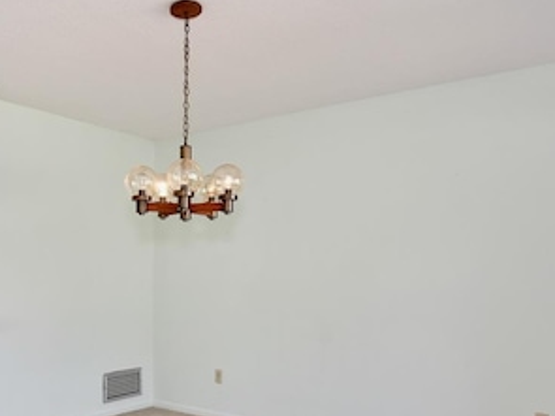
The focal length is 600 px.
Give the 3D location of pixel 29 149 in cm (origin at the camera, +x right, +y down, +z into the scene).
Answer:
(-187, -44, 431)

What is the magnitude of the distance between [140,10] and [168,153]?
270 cm

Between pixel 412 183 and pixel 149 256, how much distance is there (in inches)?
95.5

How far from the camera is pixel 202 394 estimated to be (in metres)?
4.89

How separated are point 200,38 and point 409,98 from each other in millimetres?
1648

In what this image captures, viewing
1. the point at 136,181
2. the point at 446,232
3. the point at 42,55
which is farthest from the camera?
the point at 446,232

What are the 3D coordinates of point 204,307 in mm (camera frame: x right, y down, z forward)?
(-634, 853, 4976)

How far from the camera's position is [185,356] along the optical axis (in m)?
5.04

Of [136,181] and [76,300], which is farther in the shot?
[76,300]

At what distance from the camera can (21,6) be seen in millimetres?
2660

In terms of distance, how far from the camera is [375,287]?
418 cm

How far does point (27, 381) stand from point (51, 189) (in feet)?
4.82

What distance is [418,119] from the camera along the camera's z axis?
4.12m

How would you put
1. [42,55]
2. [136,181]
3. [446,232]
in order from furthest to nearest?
[446,232] → [42,55] → [136,181]

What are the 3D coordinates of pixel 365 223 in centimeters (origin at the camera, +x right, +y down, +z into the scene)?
(59, 12, 427)

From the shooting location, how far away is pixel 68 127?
15.2 ft

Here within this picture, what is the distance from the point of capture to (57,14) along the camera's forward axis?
275 centimetres

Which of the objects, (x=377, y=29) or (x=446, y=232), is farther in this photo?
(x=446, y=232)

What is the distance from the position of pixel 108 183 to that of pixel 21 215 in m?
0.90

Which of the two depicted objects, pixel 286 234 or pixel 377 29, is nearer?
pixel 377 29

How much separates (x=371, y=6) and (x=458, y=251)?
1.74 meters

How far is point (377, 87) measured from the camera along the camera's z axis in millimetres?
4095

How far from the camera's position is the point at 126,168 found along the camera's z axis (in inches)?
202
